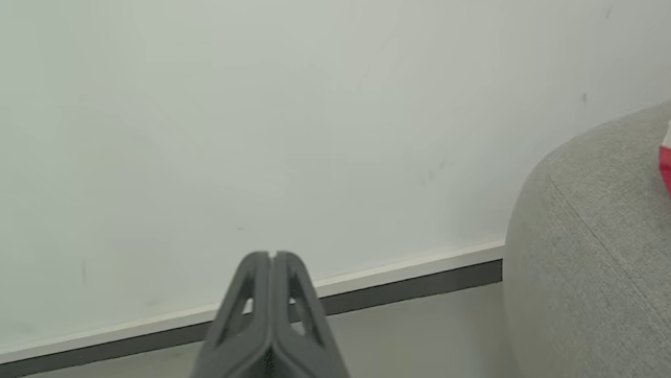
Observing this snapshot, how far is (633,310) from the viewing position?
29.1 centimetres

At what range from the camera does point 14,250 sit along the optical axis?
768 millimetres

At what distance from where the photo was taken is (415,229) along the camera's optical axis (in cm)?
75.6

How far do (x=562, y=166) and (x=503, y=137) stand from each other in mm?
278

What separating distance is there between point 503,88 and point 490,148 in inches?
3.15

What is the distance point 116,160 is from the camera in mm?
699

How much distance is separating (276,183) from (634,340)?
1.666 ft

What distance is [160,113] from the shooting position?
0.668 metres

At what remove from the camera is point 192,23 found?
24.29 inches

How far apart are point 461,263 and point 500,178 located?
140mm

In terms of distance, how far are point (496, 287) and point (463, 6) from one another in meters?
0.409

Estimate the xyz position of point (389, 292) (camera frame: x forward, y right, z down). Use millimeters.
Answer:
(804, 84, 164)

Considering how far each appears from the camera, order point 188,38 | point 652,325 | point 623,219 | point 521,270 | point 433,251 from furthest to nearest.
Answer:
point 433,251 > point 188,38 > point 521,270 > point 623,219 > point 652,325

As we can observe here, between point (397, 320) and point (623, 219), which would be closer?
point (623, 219)

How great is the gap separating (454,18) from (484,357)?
43.1 cm

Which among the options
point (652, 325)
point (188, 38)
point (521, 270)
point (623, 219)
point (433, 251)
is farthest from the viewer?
point (433, 251)

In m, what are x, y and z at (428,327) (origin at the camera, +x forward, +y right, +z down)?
(0.757, 0.136, 0.206)

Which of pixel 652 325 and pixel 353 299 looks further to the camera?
pixel 353 299

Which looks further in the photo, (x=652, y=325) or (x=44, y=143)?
(x=44, y=143)

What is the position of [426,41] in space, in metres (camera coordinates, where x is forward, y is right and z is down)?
(0.632, 0.104, -0.173)

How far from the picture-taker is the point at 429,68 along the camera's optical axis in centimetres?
64.7

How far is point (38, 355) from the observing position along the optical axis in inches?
33.83

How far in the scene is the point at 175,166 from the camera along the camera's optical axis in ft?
2.312
